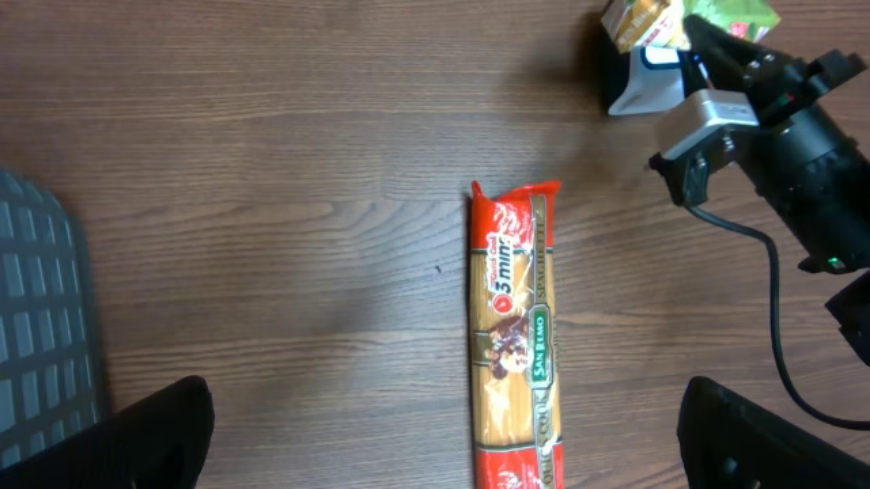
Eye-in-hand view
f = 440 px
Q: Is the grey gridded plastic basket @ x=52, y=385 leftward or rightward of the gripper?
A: left
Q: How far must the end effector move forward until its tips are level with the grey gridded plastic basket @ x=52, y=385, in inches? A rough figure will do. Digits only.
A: 6
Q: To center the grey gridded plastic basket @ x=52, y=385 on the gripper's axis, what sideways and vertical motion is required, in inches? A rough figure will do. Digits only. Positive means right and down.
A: -10, 5
